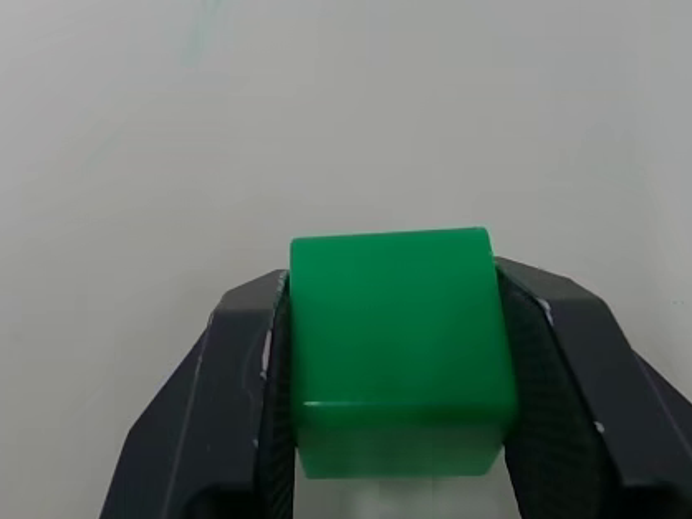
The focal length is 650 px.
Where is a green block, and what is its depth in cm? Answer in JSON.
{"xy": [404, 392], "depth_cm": 7.6}
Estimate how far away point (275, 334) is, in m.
0.074
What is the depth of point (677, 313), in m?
0.106
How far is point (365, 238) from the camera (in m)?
0.089
